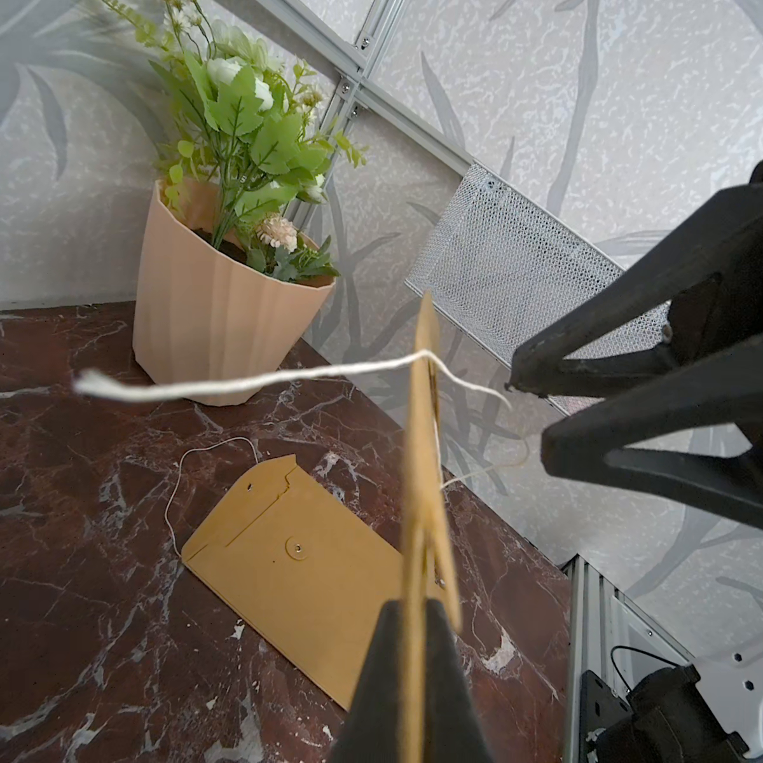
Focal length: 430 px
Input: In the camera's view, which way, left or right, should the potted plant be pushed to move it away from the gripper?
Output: left
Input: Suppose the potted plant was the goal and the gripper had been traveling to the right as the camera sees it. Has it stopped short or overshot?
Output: overshot
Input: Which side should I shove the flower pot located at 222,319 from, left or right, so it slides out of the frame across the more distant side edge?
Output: left
